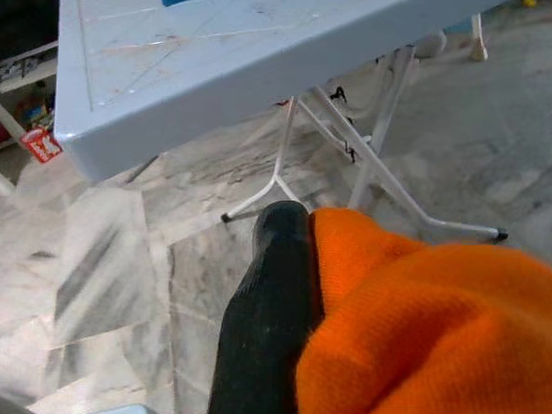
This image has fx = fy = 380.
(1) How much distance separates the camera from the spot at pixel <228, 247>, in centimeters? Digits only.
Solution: 110.9
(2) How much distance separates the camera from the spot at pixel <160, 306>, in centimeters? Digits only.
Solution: 103.7
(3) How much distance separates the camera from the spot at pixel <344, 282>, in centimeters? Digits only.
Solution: 6.6
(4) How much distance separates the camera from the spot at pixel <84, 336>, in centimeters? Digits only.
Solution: 103.9
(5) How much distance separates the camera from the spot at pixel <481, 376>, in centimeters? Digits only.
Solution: 6.0
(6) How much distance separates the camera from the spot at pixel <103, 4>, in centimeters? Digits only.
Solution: 54.3
